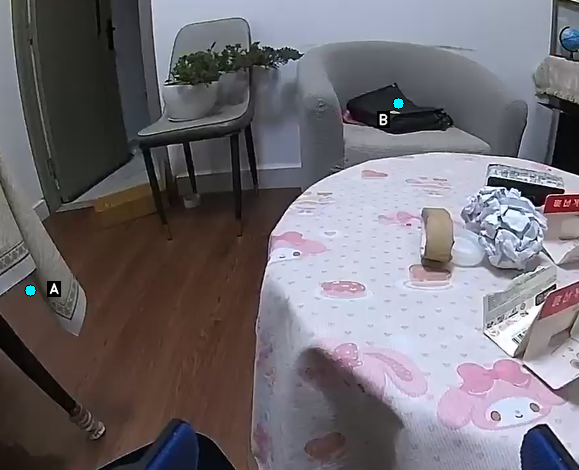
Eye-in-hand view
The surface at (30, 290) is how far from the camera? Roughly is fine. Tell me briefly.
About 139 centimeters from the camera.
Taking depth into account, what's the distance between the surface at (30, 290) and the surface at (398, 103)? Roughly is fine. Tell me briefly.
159 centimeters
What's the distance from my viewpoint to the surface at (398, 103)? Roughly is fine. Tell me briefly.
145 centimeters.
